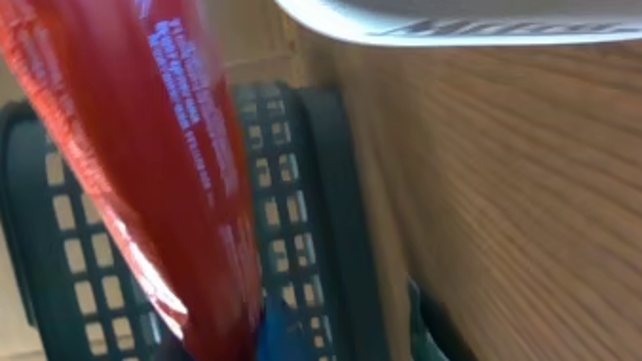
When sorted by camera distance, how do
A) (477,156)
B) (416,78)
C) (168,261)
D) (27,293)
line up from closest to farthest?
(168,261) → (477,156) → (416,78) → (27,293)

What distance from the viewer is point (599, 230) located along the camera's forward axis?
0.147 meters

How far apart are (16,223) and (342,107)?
0.272 metres

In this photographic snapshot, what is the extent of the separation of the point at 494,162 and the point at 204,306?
144mm

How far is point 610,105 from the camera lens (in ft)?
0.425

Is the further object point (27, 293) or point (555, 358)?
point (27, 293)

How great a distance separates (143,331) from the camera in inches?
19.42

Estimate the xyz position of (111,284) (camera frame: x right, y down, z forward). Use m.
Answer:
(-0.168, 0.083, 0.481)

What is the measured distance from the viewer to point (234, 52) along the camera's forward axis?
855mm

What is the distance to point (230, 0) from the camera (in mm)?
834

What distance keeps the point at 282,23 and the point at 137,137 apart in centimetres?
81.5

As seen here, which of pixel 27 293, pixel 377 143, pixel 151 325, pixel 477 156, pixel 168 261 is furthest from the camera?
pixel 151 325

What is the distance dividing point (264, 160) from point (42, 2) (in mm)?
440

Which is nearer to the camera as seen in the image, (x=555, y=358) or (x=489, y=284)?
(x=555, y=358)

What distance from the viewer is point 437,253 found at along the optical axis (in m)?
0.301

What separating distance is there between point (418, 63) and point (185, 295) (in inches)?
7.87

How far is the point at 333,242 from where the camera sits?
0.516 meters

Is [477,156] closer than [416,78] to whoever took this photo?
Yes

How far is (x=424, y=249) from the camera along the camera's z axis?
0.326 meters

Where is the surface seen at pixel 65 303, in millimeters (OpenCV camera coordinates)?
(-202, 98, 473)

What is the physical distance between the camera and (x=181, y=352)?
0.242 ft

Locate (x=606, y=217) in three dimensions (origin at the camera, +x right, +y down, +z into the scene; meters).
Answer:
(0.059, 0.007, 0.142)

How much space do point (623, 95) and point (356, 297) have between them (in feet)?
1.390
